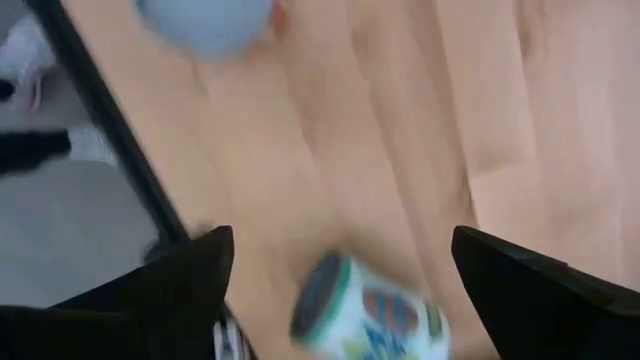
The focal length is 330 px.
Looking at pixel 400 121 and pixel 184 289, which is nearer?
pixel 184 289

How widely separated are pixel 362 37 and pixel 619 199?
20.1 centimetres

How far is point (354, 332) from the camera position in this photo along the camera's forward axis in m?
0.20

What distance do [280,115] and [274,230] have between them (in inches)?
3.14

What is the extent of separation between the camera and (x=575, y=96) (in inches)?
7.65

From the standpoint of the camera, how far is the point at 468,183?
0.21 metres

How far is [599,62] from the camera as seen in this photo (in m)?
0.19

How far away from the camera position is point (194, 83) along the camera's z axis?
0.20 m

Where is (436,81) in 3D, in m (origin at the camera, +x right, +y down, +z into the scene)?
(0.071, -0.060, 0.194)

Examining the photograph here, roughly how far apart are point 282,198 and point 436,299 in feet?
0.46

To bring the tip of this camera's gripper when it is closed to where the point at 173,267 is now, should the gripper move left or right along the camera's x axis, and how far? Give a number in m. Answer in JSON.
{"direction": "left", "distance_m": 0.043}

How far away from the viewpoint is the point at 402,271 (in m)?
0.24

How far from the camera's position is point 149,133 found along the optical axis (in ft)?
0.68

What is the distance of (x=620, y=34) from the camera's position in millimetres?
183

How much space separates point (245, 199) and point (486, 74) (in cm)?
17.0

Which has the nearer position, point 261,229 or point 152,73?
point 152,73

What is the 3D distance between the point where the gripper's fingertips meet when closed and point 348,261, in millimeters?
118

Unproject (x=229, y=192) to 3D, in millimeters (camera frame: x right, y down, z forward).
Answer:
(-59, 7, 219)

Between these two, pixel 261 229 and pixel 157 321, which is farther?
pixel 261 229

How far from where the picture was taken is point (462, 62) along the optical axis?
0.623 ft

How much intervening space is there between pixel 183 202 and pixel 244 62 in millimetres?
102

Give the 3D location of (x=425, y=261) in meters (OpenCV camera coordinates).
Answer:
(0.078, 0.057, 0.233)

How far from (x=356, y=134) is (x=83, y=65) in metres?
0.17

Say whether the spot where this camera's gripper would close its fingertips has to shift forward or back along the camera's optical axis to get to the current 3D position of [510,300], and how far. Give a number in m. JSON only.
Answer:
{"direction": "back", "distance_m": 0.029}

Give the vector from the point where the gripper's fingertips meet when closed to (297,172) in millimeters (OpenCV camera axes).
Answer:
(-23, -25, 105)
